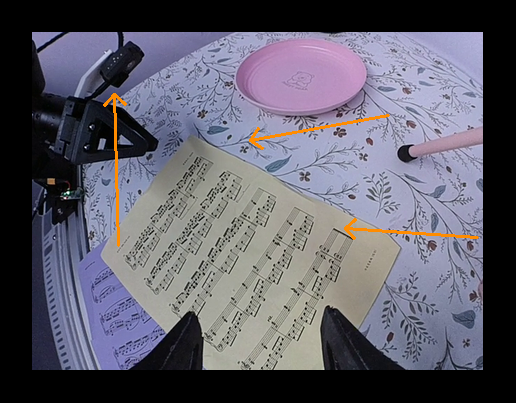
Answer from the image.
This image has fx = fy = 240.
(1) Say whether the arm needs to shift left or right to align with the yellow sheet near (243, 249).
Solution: Relative to the end effector, the yellow sheet near (243, 249) falls on the left.
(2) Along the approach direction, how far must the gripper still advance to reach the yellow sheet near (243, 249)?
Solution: Along where the gripper points, the separation between its tips and the yellow sheet near (243, 249) is 13.6 centimetres.
